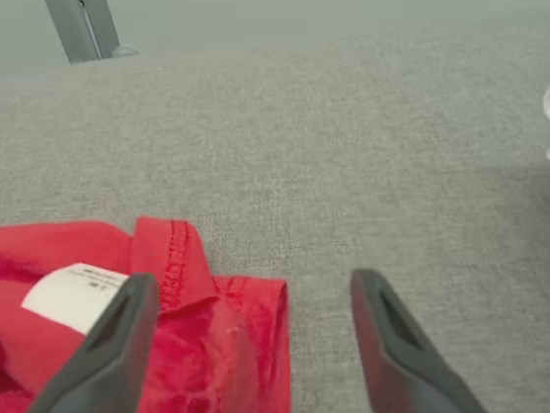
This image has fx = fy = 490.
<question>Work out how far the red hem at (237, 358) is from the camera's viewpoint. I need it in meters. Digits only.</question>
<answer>0.123</answer>
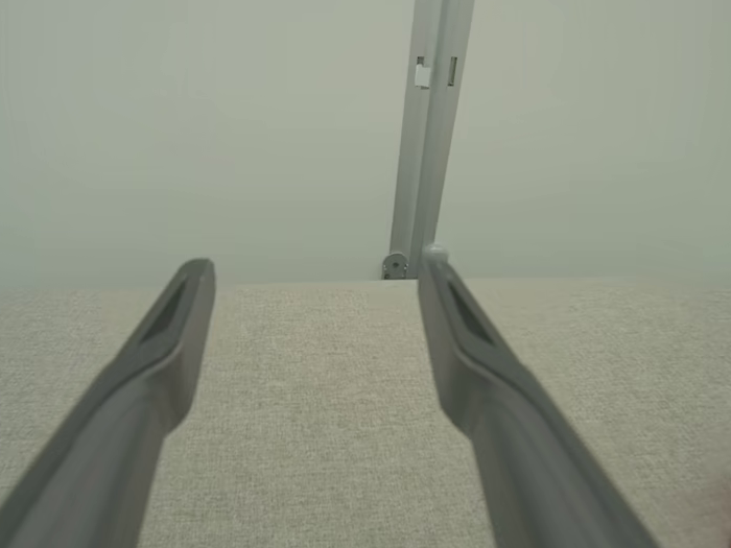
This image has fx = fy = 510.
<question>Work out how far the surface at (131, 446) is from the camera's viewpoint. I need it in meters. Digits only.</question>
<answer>0.067</answer>
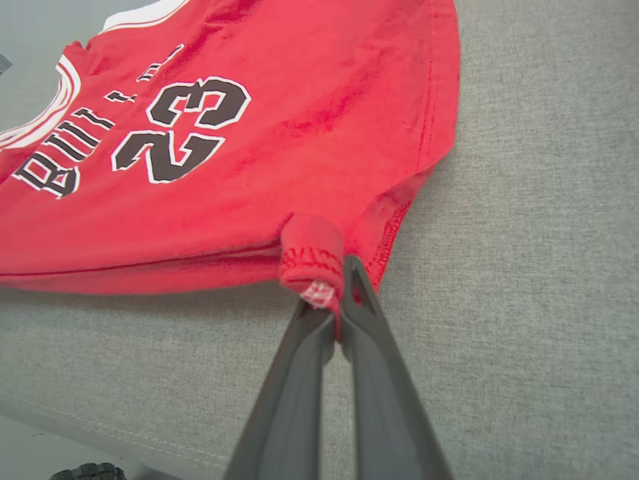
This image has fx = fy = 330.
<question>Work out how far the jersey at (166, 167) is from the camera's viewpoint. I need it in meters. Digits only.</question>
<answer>0.210</answer>
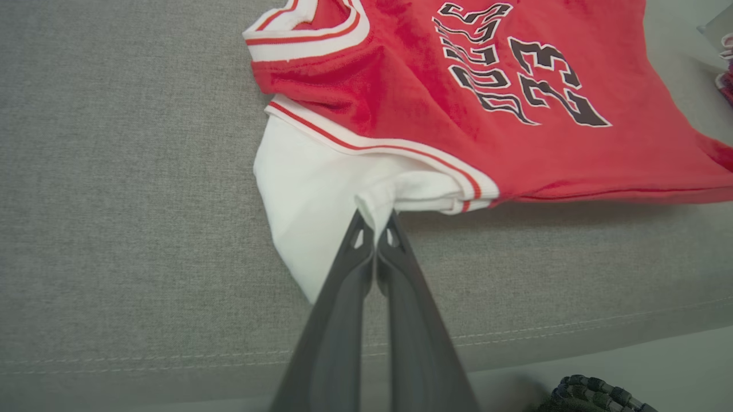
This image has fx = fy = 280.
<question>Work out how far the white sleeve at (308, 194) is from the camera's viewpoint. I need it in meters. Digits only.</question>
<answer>0.164</answer>
